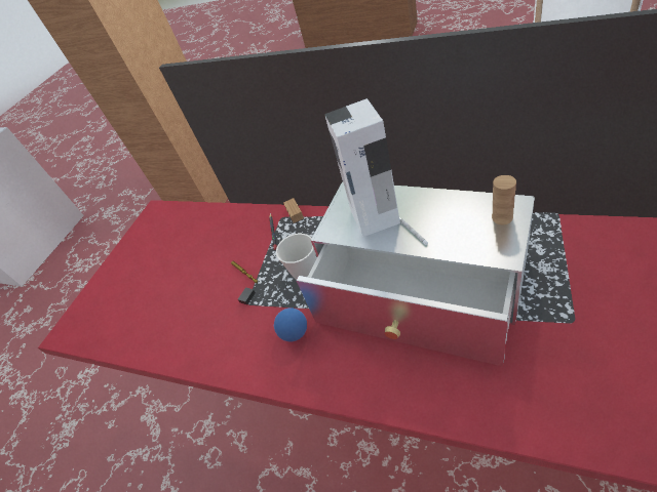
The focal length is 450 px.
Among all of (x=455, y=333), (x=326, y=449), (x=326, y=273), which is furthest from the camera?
(x=326, y=449)

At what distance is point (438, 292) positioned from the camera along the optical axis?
894 mm

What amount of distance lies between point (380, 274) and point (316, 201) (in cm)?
73.4

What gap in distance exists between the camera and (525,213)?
0.784m

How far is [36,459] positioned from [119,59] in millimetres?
1671

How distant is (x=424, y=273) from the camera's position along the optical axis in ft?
3.064

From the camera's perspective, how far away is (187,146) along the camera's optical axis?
227.6 centimetres

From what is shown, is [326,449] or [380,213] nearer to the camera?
[380,213]

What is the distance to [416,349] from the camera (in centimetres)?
83.3

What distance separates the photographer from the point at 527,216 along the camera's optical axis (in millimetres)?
779

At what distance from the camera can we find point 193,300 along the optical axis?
1047 mm

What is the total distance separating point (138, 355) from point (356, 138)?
0.679 metres

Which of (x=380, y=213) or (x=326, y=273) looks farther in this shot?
(x=326, y=273)

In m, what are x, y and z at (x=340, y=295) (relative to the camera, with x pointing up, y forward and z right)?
(-0.088, 0.795, 0.021)

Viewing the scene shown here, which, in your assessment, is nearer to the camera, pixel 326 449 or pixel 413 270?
pixel 413 270

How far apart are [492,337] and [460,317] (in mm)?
63

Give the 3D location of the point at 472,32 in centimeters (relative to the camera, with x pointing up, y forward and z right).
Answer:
(50.0, 105.1, 33.7)

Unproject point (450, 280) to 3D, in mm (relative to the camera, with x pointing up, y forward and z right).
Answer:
(-69, 907, 246)

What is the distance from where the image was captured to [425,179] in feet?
4.651

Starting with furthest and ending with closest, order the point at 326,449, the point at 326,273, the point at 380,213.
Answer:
the point at 326,449 > the point at 326,273 > the point at 380,213

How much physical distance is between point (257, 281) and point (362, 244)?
319 mm

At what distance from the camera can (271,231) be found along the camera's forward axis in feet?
3.726

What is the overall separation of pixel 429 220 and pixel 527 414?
0.357 metres
